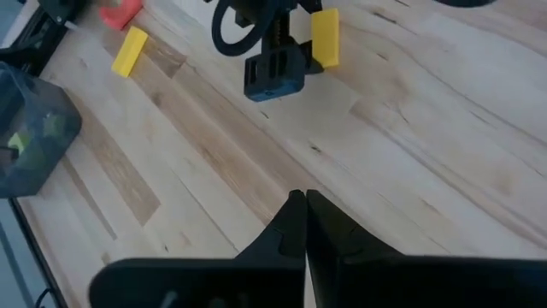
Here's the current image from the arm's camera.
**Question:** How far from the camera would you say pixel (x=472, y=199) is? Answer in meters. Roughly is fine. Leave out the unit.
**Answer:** 0.24

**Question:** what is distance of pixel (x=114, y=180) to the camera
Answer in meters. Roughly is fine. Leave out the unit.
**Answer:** 0.41

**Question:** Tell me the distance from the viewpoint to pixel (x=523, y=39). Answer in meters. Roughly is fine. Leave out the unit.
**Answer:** 0.24

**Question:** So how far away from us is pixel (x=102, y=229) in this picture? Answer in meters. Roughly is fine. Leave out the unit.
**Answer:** 0.41

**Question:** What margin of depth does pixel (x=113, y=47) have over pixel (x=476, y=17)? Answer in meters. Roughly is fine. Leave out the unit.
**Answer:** 0.20

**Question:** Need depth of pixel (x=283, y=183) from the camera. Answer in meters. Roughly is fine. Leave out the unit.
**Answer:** 0.31

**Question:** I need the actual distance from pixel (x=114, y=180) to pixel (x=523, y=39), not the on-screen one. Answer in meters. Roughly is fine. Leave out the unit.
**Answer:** 0.51

